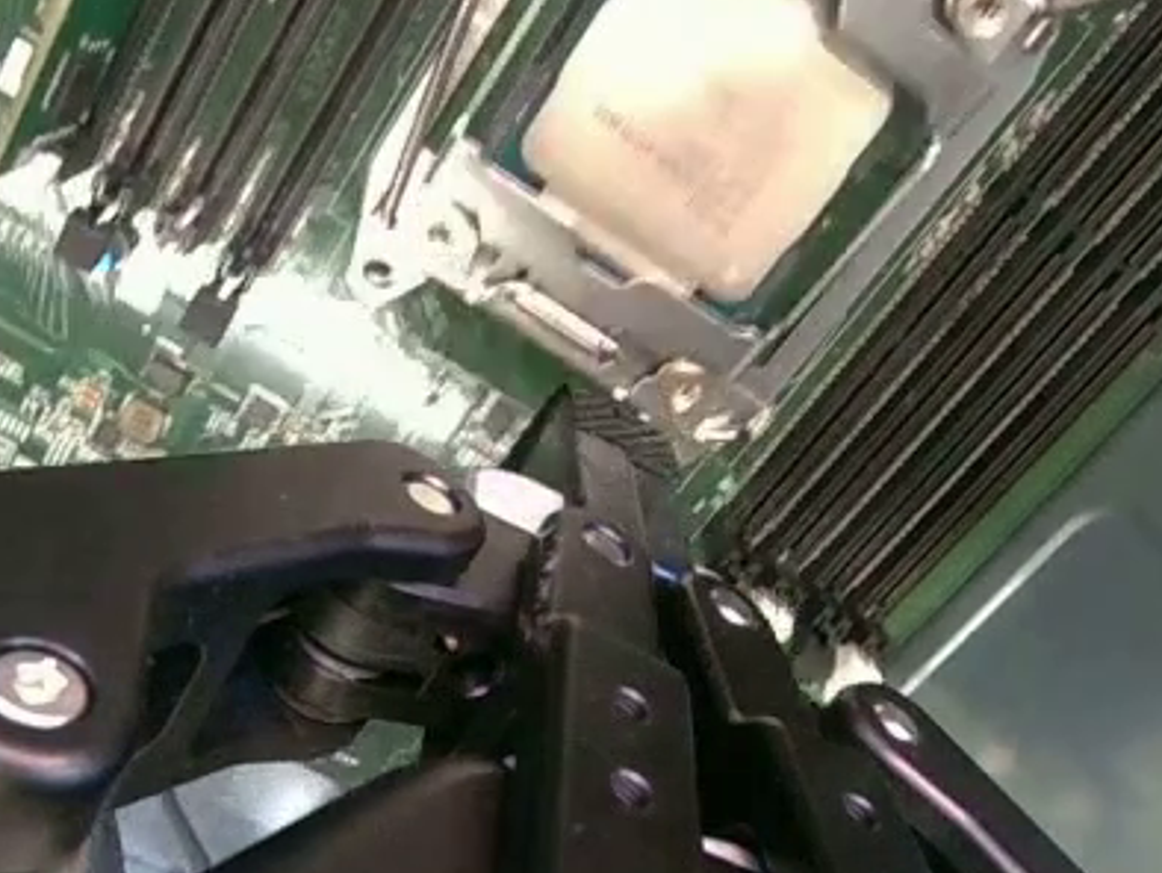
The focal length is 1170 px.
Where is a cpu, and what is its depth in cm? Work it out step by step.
Location: (709, 107)
Opposite edges: (584, 35), (821, 206)
Apparent span = sqrt((821 - 584)^2 + (206 - 35)^2) = 292 px
Physical span: about 4.4 cm
Depth = focal length * physical span / apparent span = 1170 * 4.4 / 292 = 17.6 cm
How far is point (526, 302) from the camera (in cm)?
18.7
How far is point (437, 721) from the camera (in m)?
0.12
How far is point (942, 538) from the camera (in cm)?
21.0
